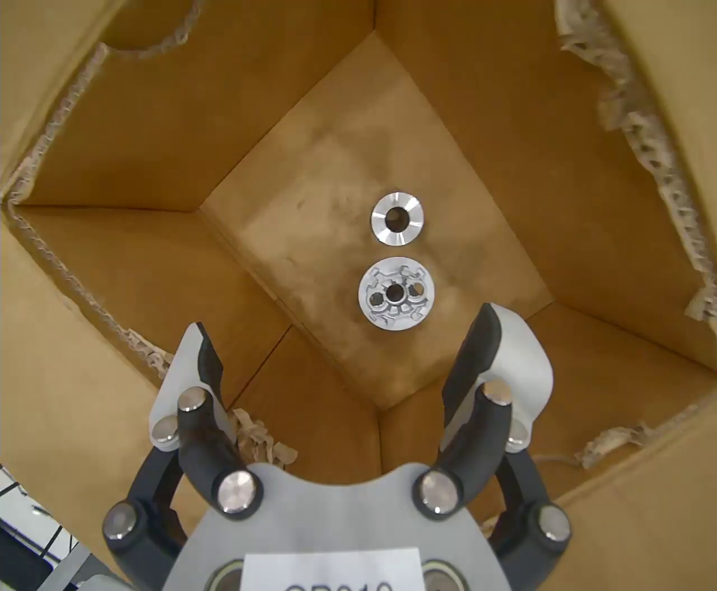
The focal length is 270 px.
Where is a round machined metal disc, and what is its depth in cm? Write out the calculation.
Location: (396, 216)
Edge pixels: (397, 192), (397, 245)
Apparent size = 245 - 192 = 53 px
Real size ≈ 3.9 cm
Depth = focal length * real size / apparent size = 270 * 3.9 / 53 = 19.9 cm
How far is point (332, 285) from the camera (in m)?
0.27
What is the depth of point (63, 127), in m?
0.10
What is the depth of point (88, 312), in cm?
12.2
